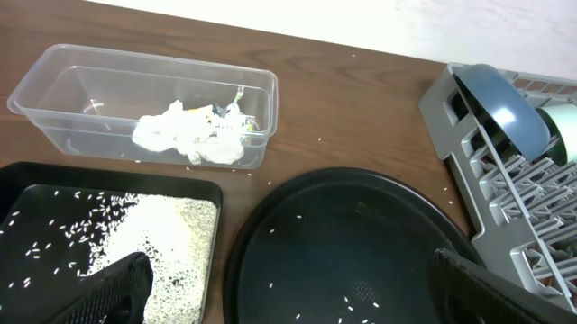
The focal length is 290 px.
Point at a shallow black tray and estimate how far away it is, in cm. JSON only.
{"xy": [352, 251], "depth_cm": 40.5}
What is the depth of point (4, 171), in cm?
35.0
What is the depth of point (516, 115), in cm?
42.2
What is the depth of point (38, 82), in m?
0.384
